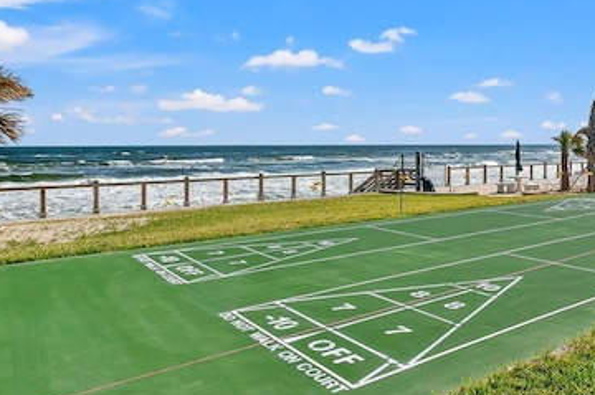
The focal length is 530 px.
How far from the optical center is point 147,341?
5.60 metres

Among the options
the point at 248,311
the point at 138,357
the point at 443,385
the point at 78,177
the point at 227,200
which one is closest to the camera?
the point at 443,385

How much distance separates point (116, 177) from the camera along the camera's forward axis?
141 feet

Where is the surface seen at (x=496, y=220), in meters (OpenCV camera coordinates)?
(4.96, 0.57, 13.02)

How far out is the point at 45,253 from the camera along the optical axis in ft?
32.6

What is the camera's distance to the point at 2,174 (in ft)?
138

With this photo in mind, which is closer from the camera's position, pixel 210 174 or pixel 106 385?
pixel 106 385

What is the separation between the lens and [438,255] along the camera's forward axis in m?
9.15

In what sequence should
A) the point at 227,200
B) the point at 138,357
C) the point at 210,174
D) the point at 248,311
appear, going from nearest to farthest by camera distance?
the point at 138,357, the point at 248,311, the point at 227,200, the point at 210,174

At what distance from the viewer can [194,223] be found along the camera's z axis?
46.0 ft

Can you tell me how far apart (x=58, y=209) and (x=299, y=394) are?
20541 mm

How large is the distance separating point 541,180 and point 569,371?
2396cm

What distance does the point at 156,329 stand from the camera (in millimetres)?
5909

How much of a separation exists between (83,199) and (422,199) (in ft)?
51.5

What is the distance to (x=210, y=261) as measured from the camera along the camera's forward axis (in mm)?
8988

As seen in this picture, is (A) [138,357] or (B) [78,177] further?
(B) [78,177]

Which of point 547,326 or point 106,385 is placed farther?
point 547,326

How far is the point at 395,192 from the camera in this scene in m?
22.5

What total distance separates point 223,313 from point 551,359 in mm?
3471

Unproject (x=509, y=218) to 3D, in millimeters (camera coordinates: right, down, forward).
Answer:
(5403, 539, 13274)

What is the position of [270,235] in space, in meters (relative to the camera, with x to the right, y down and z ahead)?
(-0.54, 0.77, 11.34)

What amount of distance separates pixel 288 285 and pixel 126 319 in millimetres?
2131

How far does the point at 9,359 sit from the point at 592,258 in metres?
8.32
